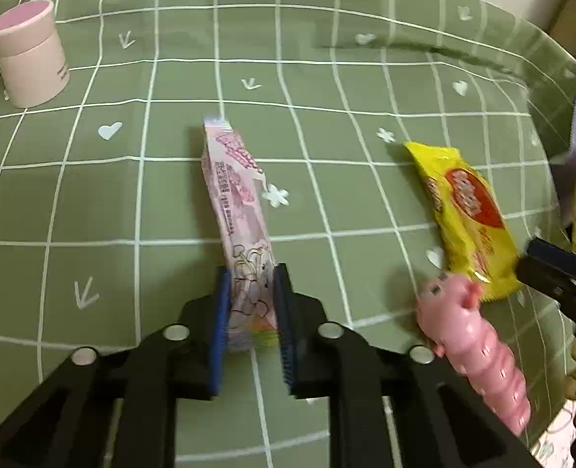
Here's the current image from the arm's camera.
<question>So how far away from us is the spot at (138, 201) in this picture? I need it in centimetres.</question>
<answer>14 cm</answer>
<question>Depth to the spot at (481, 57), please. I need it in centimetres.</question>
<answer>21 cm</answer>
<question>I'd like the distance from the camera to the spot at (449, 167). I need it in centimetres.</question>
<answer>20 cm</answer>
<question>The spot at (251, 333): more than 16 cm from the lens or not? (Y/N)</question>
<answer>N</answer>
